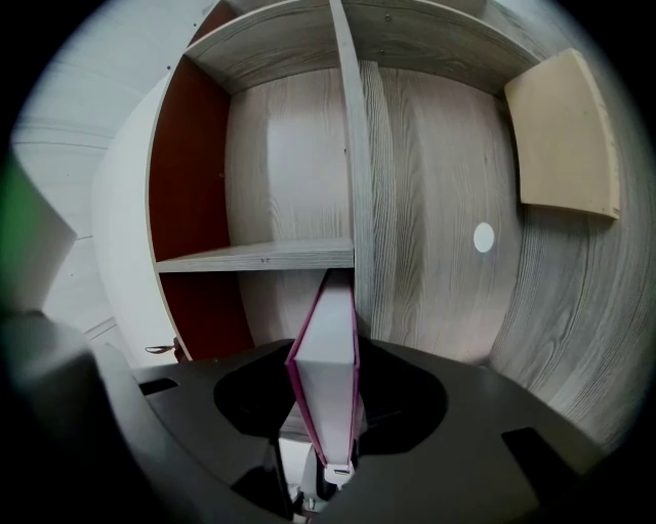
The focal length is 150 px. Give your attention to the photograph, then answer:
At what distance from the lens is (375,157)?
0.19m

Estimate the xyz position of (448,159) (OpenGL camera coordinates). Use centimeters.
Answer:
(18.2, 15.6, -17.7)

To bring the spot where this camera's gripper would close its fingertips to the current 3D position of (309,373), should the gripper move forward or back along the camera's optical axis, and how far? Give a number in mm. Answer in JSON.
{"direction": "back", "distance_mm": 41}

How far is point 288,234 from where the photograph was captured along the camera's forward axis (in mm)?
228

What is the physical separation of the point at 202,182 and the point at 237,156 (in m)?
0.08

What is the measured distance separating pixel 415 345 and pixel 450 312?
8.7cm

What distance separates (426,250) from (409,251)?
1.11 inches

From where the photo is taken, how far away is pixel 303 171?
20.6 cm

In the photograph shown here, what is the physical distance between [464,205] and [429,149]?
100 mm

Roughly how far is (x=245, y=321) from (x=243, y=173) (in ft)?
0.89

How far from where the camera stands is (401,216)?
20.7cm

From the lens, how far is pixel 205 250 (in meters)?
0.19

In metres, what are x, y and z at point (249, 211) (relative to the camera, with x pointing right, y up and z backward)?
(-0.129, 0.080, -0.227)

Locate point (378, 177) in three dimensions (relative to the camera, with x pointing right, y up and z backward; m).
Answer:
(0.070, 0.118, -0.198)

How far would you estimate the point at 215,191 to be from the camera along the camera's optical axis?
0.20 m

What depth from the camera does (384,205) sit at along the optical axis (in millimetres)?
206

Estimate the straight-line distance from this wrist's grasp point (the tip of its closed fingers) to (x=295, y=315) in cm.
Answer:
16.8

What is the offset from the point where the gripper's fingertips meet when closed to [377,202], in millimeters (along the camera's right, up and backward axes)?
(75, 136, -99)

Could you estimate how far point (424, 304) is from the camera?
0.23 metres

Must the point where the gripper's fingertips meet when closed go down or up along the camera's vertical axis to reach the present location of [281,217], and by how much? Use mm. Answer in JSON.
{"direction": "up", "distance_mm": 119}

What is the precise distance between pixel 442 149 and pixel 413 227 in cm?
13.5

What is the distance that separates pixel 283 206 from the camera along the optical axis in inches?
8.66
